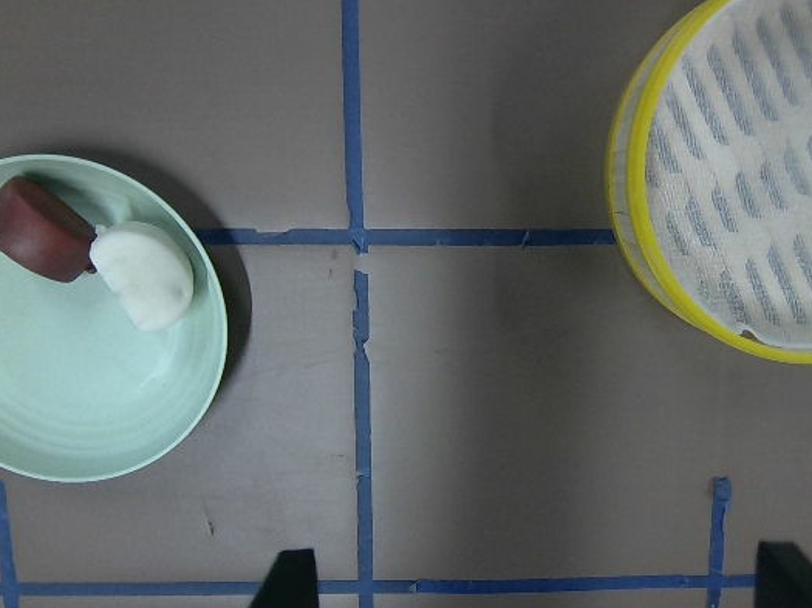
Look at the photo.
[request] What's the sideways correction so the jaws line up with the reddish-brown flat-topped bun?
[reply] left 0.268 m
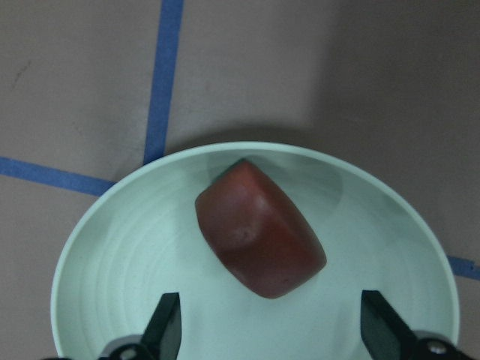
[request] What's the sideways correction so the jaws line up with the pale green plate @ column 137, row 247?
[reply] left 0.068 m
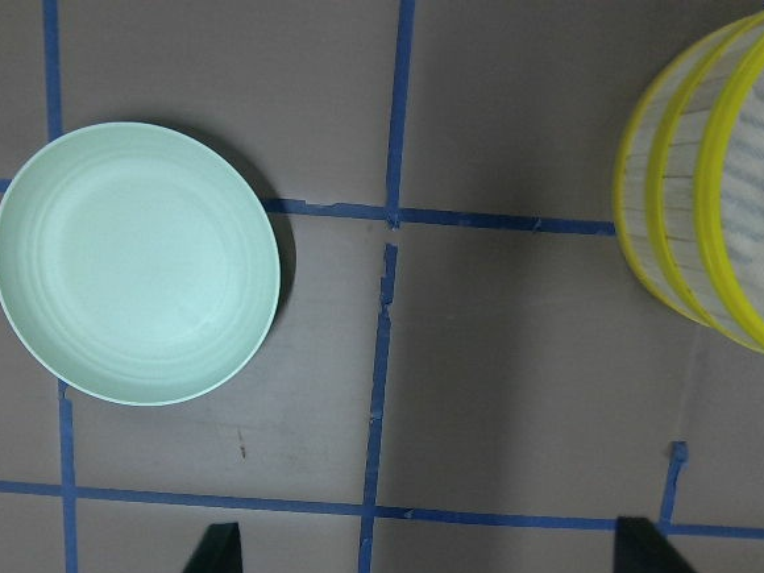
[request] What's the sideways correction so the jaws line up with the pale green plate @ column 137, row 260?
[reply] left 0.191 m
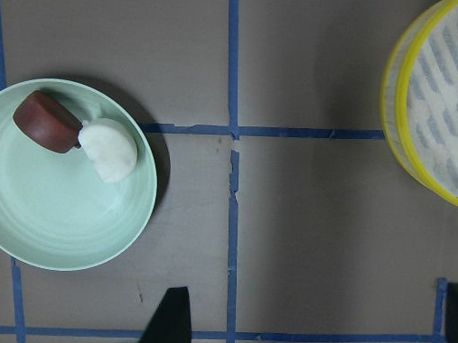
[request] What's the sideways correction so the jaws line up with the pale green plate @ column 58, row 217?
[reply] left 0.261 m
